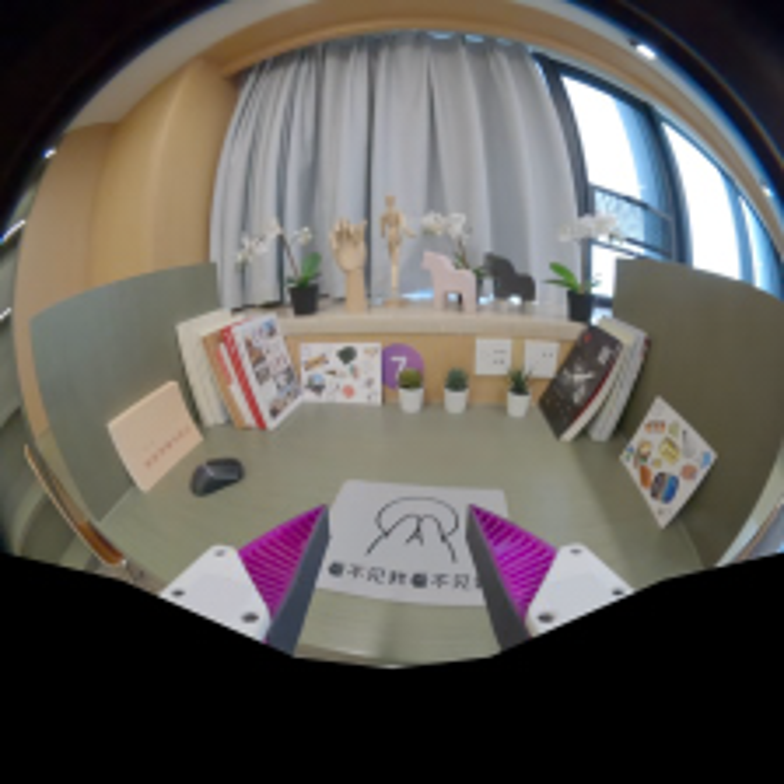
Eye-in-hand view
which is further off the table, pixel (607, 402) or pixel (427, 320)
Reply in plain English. The one that's higher is pixel (427, 320).
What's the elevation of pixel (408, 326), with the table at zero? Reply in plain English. Relative to the table, the height of pixel (408, 326) is 18.5 cm.
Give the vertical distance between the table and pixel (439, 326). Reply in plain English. Measured up from the table, pixel (439, 326) is at 18.6 cm.
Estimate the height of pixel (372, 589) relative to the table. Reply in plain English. Relative to the table, the height of pixel (372, 589) is 0.0 cm.
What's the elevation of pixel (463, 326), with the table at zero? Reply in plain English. Pixel (463, 326) is 18.8 cm above the table.
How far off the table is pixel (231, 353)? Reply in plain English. Relative to the table, the height of pixel (231, 353) is 17.8 cm.
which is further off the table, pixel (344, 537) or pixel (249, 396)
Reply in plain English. Of pixel (344, 537) and pixel (249, 396), pixel (249, 396) is higher.
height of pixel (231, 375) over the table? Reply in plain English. Relative to the table, the height of pixel (231, 375) is 12.9 cm.
